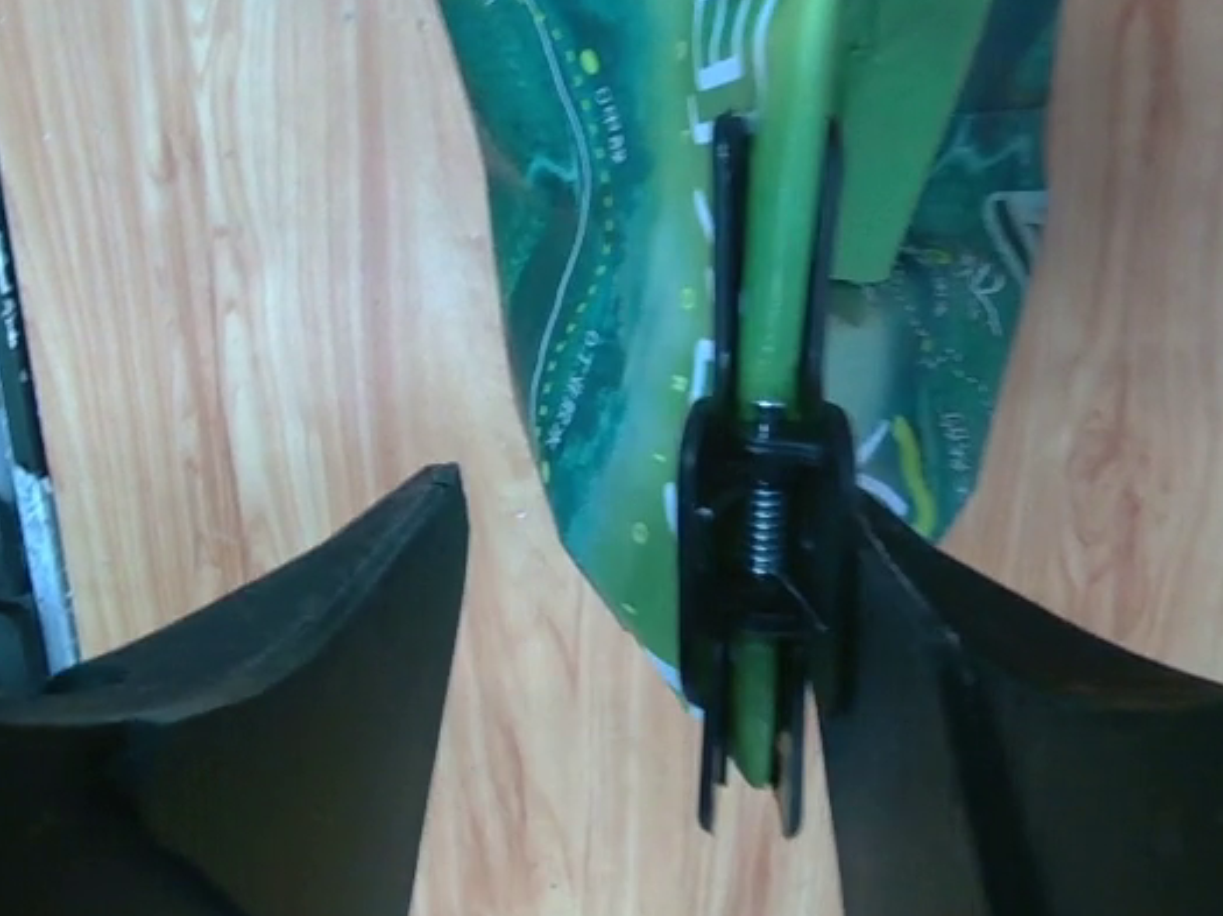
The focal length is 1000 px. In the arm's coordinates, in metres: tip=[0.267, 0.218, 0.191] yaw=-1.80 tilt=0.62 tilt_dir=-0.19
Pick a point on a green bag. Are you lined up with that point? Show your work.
Green bag: pixel (606, 50)
Going straight down, the gripper lands at: (607, 406)
Offset right in the image ≈ 0.001 m
Offset up in the image ≈ 0.066 m
Image right, in the arm's axes = (cos(yaw), sin(yaw)) = (cos(-1.80), sin(-1.80)) = (-0.227, -0.974)
Image up, in the arm's axes = (-sin(yaw), cos(yaw)) = (0.974, -0.227)
Move = offset right * image right + offset up * image up = 0.001 * (-0.227, -0.974) + 0.066 * (0.974, -0.227) = (0.064, -0.016) m
New position = tip + move = (0.267, 0.218) + (0.064, -0.016) = (0.331, 0.202) m
Distance to move = sqrt(0.064^2 + (-0.016)^2) = 0.066 m
Lined up (within 0.02 m)? 0.066 >= 0.02, so no
